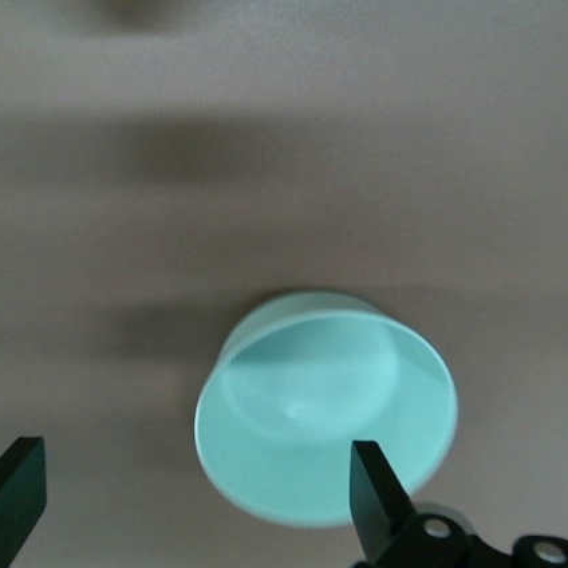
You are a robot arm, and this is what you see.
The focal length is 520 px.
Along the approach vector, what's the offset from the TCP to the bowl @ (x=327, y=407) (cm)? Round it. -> Around 12 centimetres forward.
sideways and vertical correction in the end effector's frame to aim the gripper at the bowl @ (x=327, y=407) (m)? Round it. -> Go 0.06 metres right and 0.04 metres down.
